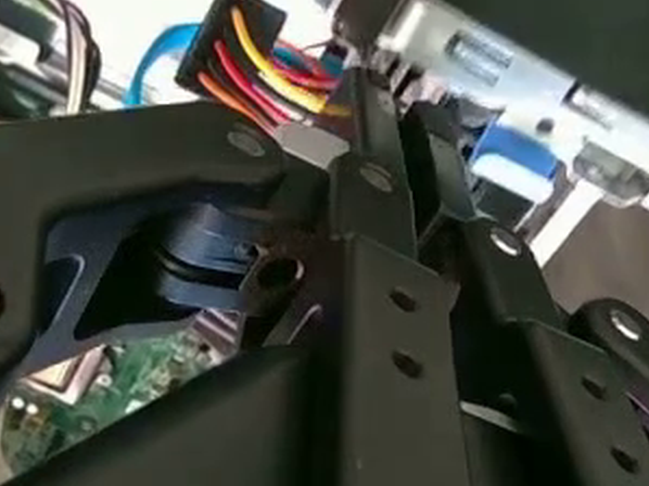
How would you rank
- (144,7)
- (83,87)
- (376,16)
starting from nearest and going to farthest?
(376,16)
(83,87)
(144,7)

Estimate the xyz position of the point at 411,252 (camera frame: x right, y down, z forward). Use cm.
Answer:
(1.1, 0.1, 10.9)

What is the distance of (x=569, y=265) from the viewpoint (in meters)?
0.314

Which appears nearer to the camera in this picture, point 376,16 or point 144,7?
point 376,16

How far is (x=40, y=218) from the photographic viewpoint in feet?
0.279

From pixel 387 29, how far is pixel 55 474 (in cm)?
10.4

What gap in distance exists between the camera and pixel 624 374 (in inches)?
4.46

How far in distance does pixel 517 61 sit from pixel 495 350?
6.3cm

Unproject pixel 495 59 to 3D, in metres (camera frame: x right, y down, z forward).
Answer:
(0.030, -0.032, 0.149)

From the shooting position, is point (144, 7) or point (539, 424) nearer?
point (539, 424)

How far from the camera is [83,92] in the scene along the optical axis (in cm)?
27.9

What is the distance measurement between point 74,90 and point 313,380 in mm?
216

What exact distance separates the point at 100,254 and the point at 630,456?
2.41 inches

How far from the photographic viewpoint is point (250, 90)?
0.197 meters

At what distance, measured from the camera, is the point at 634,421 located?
9.4 cm

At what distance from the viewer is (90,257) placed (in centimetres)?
9.8

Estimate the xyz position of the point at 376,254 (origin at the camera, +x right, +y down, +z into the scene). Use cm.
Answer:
(0.6, 0.1, 9.9)

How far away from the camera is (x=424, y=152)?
0.148 m

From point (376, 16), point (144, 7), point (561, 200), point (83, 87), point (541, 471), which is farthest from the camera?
point (144, 7)

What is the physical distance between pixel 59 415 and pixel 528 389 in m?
0.368

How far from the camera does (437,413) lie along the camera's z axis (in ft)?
0.264

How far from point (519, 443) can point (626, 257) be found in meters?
0.197
